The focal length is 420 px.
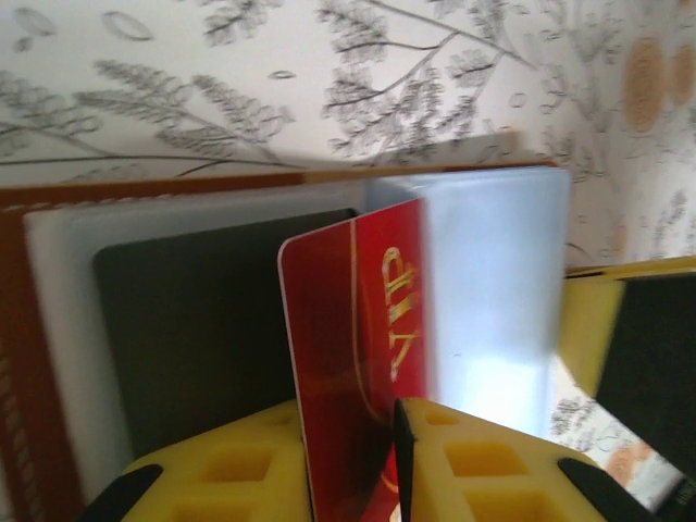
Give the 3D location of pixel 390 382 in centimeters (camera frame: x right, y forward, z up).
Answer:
(0.8, 9.1, -2.6)

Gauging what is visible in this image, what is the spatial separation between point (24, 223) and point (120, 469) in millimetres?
46

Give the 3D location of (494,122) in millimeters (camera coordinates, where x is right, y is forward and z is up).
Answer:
(44, 130, 43)

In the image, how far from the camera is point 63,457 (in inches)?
2.89

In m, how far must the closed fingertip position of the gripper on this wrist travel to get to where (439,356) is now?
0.03

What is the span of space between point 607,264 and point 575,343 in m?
0.08

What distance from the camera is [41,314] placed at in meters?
0.07

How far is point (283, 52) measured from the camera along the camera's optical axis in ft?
0.29

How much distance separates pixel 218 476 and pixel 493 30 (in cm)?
13.3

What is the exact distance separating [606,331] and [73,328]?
0.13 meters

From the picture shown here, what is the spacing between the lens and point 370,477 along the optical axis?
0.279 feet

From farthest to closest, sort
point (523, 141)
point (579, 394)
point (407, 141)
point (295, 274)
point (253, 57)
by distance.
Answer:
point (579, 394) → point (523, 141) → point (407, 141) → point (253, 57) → point (295, 274)

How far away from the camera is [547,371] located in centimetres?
14.3

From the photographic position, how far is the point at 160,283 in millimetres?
75

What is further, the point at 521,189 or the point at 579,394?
the point at 579,394

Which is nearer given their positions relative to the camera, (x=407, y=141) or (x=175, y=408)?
(x=175, y=408)

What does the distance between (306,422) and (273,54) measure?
7.3cm

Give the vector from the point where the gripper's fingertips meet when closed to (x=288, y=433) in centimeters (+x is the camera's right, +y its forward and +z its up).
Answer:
(-1.3, -2.1, 0.5)

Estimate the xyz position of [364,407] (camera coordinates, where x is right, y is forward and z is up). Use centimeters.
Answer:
(0.3, 8.3, -2.8)

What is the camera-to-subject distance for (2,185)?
67 millimetres

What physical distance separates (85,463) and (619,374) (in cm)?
12.9

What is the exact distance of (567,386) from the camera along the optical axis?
0.18 meters

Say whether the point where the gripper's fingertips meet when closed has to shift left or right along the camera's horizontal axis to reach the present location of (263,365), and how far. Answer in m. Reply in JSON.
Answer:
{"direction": "left", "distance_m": 0.020}

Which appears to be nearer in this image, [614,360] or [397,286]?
[397,286]

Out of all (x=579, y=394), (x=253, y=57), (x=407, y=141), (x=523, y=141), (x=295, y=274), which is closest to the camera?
(x=295, y=274)

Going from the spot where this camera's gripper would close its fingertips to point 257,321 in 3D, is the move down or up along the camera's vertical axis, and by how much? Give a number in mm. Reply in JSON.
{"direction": "up", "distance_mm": 22}

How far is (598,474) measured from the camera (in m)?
0.06
